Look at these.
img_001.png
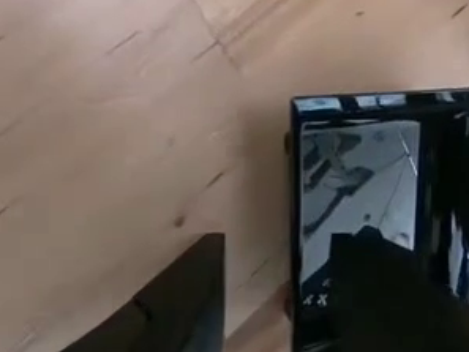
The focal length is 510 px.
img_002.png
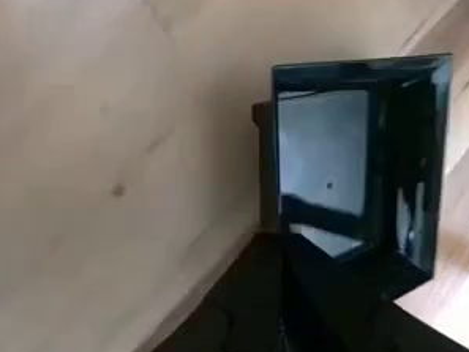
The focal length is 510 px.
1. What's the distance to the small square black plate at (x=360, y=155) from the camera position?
5.2 inches
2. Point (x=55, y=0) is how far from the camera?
3.5 inches
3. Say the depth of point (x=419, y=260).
5.5 inches
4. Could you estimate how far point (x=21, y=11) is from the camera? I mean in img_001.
3.3 inches
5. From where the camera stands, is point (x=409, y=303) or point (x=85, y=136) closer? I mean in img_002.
point (x=85, y=136)
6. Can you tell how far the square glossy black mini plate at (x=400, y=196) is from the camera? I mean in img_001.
4.6 inches
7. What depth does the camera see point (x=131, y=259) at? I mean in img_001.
4.0 inches
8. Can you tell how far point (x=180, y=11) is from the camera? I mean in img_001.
3.8 inches
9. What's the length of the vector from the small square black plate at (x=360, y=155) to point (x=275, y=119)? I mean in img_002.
1.4 inches
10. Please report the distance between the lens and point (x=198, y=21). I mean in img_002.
4.2 inches
